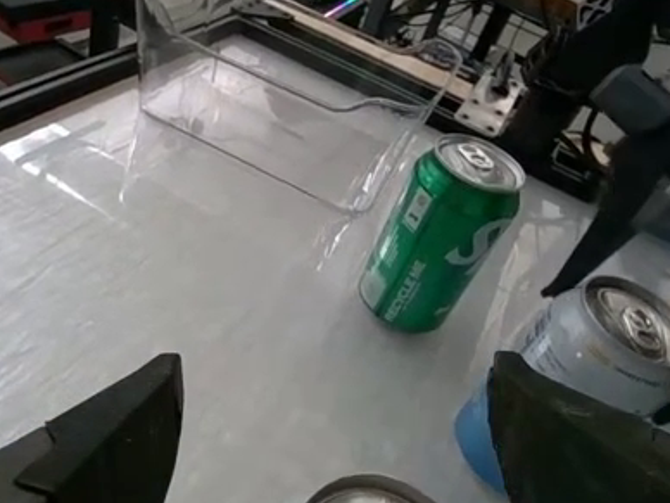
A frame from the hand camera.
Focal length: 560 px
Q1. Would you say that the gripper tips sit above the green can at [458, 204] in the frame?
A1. No.

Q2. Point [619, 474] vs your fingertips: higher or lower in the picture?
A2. Point [619, 474] is lower in the picture.

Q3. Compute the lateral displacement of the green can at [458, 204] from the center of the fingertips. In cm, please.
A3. About 8.5 centimetres to the right, I think.

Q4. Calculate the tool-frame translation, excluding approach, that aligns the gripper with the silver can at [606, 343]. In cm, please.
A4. Move the gripper 12.7 centimetres to the right and 4.9 centimetres down.

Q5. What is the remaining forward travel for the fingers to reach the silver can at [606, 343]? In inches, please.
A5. The silver can at [606, 343]: 4.8 inches.

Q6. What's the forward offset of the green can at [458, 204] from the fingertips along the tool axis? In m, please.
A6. The green can at [458, 204] is 0.213 metres ahead.

